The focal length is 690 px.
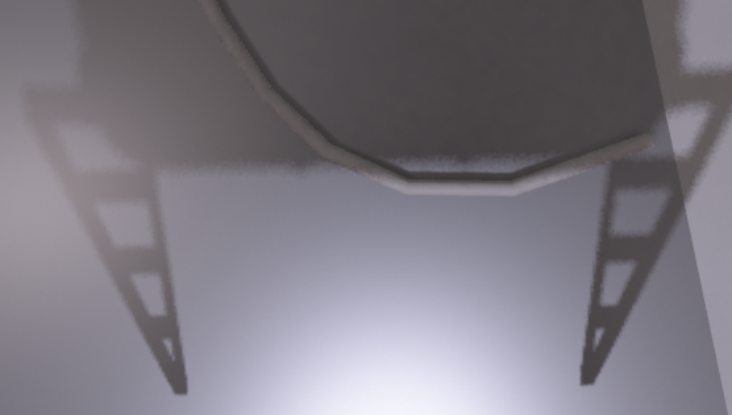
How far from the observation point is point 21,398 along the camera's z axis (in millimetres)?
185

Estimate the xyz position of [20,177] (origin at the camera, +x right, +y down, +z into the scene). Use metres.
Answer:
(-0.086, -0.008, 0.177)

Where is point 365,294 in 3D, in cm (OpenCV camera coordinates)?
(0.0, 2.2, 17.6)

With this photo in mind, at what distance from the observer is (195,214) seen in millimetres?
176

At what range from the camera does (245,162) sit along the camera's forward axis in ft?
0.568

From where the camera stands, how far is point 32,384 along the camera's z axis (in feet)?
0.604

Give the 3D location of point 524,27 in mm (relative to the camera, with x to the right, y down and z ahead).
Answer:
(39, -44, 165)

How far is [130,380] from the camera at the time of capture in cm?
18.2

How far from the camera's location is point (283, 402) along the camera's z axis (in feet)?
0.593

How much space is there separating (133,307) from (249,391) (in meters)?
0.037

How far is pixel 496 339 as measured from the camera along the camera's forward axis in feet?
0.575

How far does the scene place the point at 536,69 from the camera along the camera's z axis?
16.6 centimetres

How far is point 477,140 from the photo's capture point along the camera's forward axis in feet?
0.554
